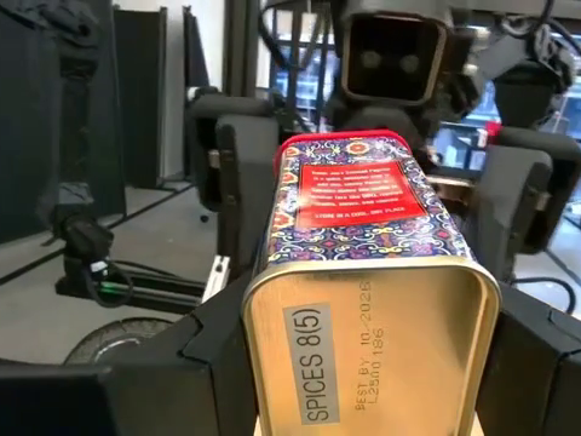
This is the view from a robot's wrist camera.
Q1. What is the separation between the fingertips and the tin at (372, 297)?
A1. Distance is 3.5 cm.

